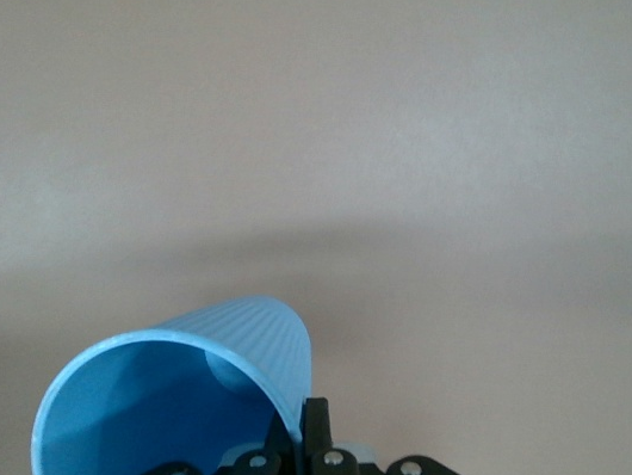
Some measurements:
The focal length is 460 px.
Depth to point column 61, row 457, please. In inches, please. 5.5
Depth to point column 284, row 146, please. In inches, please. 18.1
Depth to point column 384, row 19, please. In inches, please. 17.1
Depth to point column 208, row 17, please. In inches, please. 17.9
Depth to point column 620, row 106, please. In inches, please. 16.4
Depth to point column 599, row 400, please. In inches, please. 17.5
